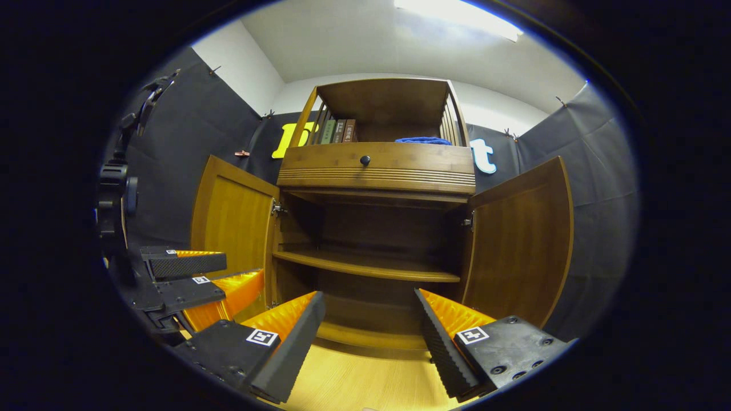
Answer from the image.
Measured from the camera, the dark knob at (x=364, y=161) is 0.452m away.
The camera's distance to the spot at pixel (x=333, y=114) comes out to 0.856m.
From the viewpoint of this photo, the spot at pixel (x=388, y=191) is 0.449m away.
